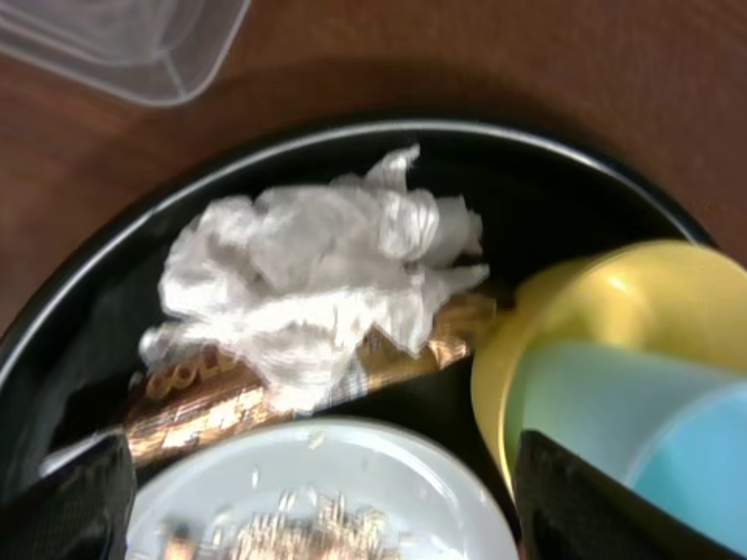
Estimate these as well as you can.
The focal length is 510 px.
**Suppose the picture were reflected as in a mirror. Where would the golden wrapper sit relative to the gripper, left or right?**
Right.

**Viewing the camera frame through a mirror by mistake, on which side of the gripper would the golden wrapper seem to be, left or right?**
Right.

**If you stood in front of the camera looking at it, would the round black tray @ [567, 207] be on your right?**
No.

